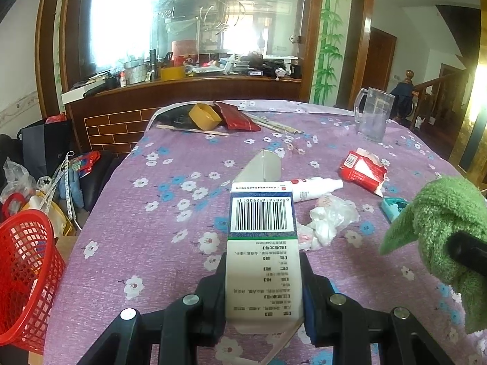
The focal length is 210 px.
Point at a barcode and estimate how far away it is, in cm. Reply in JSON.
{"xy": [262, 214], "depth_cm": 11.1}
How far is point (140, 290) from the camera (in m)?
0.169
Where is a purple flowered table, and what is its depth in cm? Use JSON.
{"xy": [154, 249], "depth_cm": 21.0}
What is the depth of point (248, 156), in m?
0.390
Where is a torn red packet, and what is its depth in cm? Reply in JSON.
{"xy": [363, 173], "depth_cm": 35.5}
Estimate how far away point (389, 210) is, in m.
0.276
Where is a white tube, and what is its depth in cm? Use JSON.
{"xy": [313, 188], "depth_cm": 28.7}
